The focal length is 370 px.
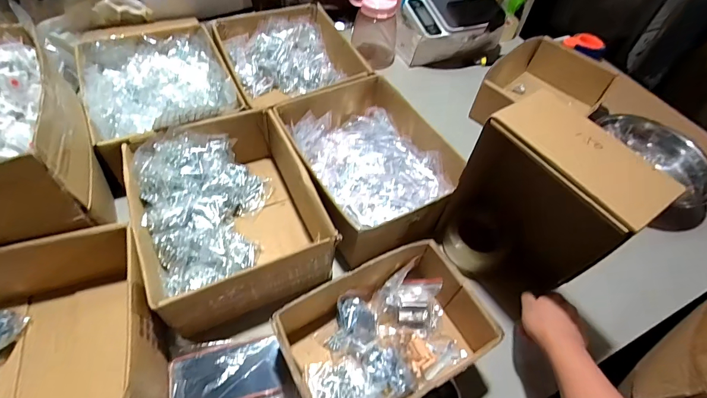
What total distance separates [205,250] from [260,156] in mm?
259

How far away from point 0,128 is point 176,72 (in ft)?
1.082

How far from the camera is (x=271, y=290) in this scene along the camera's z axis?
559mm

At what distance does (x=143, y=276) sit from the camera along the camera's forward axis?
0.486 m

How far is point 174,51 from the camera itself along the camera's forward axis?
0.821m

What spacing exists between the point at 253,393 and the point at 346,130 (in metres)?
0.517

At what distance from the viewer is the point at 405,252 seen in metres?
0.549

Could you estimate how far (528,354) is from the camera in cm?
57.6

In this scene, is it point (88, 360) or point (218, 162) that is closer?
point (88, 360)

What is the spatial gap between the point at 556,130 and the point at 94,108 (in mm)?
740

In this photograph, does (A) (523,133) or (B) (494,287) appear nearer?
(A) (523,133)

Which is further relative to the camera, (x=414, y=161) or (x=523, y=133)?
(x=414, y=161)

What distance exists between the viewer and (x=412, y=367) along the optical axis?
490 mm

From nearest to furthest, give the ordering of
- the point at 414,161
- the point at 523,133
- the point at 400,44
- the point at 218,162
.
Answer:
the point at 523,133 < the point at 218,162 < the point at 414,161 < the point at 400,44

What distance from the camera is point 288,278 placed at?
556mm

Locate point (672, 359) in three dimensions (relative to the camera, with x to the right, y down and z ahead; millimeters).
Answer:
(540, 271, 633)

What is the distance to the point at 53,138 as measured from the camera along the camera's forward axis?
1.588ft

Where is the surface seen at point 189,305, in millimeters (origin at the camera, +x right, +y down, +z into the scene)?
(-212, 138, 485)

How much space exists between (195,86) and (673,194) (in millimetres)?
817

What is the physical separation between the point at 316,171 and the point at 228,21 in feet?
1.430

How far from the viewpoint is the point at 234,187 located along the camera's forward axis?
2.199 feet

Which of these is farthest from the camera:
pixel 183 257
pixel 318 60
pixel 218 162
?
pixel 318 60

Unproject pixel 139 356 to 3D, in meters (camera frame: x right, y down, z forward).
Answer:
(-0.253, 0.187, 0.444)
